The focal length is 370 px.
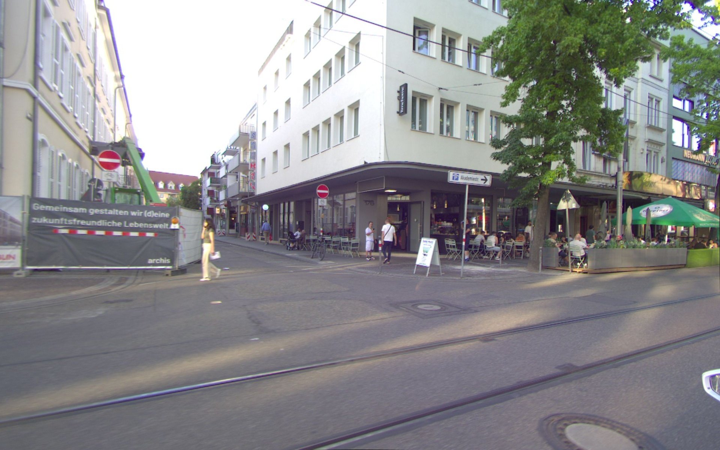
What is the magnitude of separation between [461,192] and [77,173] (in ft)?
59.6

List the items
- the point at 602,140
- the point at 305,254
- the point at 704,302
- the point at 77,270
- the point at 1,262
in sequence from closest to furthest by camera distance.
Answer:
the point at 704,302
the point at 1,262
the point at 77,270
the point at 602,140
the point at 305,254

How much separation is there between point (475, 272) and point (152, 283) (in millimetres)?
9382

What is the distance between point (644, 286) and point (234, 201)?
4175 cm

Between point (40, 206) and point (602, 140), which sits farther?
point (602, 140)

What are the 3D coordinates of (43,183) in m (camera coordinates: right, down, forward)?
(-10.52, -1.39, 12.16)

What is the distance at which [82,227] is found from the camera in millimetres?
10064

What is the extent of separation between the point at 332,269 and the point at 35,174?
31.9 feet

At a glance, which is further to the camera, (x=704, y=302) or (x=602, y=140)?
(x=602, y=140)

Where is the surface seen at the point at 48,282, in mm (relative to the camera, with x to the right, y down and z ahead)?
(-7080, 1190, 8323)

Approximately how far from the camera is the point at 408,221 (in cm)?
1758

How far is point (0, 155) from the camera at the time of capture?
9.71 meters

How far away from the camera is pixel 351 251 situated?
18.0 m

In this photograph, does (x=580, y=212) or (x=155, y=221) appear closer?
(x=155, y=221)

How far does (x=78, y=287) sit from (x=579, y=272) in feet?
49.0

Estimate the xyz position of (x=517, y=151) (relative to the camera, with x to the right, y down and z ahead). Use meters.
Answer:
(5.89, -2.79, 14.03)

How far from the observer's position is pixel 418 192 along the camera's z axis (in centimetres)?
1704

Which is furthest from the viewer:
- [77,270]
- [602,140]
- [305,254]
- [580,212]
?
[580,212]

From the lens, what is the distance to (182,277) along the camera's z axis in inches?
388

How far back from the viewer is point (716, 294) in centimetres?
898

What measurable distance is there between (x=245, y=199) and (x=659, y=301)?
3673 cm

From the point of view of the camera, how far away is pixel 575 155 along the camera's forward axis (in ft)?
74.5

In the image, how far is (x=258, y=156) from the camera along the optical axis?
3362 centimetres
